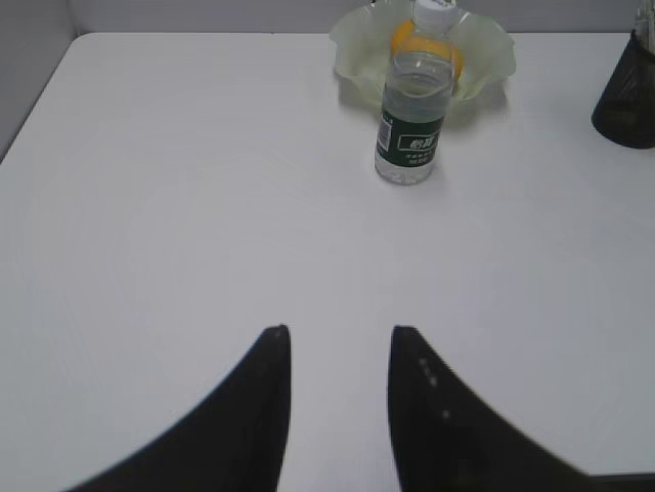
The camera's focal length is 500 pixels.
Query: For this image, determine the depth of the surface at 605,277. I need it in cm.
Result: 42.9
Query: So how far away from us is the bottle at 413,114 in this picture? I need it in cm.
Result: 43.5
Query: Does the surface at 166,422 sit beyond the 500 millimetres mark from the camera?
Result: No
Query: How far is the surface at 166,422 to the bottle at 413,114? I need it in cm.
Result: 30.7
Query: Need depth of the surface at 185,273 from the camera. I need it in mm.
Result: 421
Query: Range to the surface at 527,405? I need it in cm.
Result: 35.4
